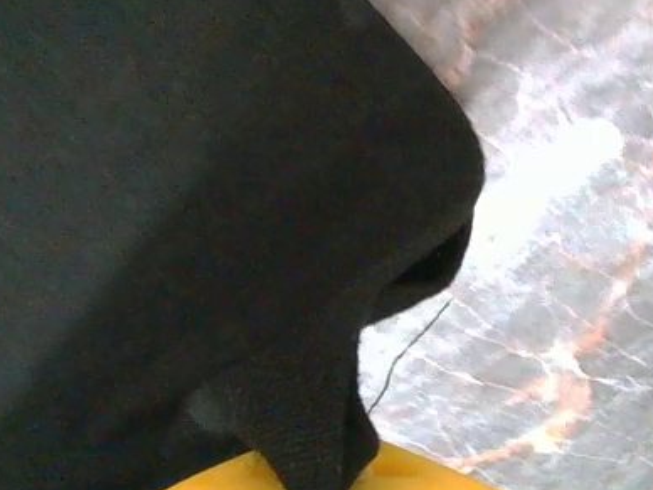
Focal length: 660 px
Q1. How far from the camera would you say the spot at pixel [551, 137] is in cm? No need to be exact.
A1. ~13 centimetres

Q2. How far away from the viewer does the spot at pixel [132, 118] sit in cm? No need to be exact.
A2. ~13 centimetres

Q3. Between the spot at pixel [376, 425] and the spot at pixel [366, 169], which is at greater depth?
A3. the spot at pixel [376, 425]

